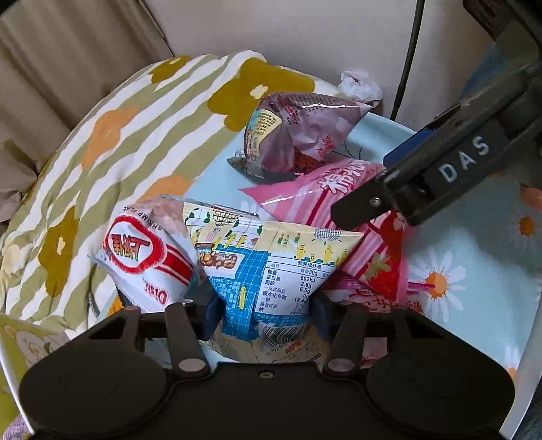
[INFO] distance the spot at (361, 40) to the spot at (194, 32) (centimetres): 73
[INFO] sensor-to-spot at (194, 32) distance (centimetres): 81
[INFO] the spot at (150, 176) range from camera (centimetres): 54
